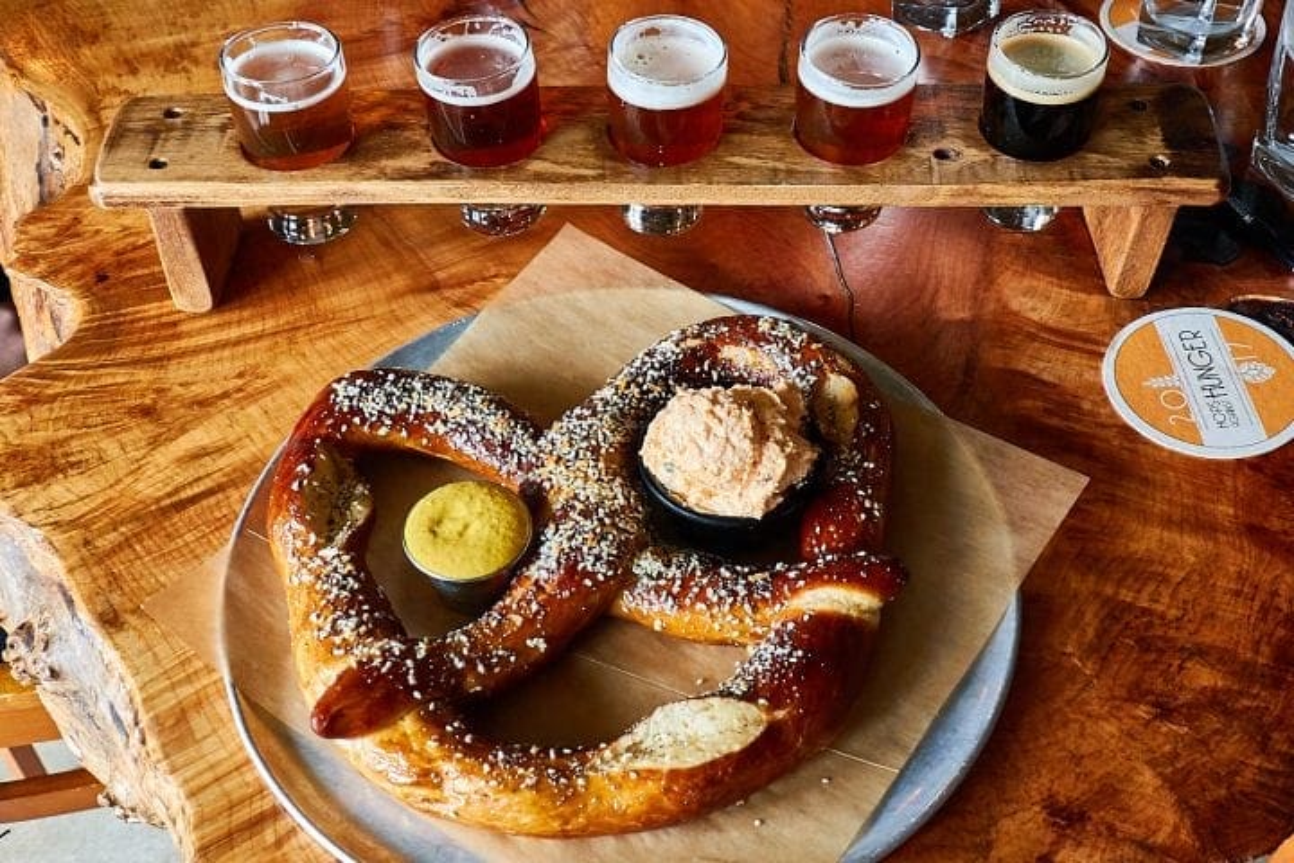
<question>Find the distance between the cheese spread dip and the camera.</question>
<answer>0.909 metres</answer>
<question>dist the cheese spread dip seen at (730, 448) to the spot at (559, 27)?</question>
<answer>0.381 metres</answer>
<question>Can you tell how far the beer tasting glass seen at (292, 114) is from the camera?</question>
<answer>0.995 metres</answer>
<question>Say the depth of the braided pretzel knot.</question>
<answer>0.895 metres</answer>
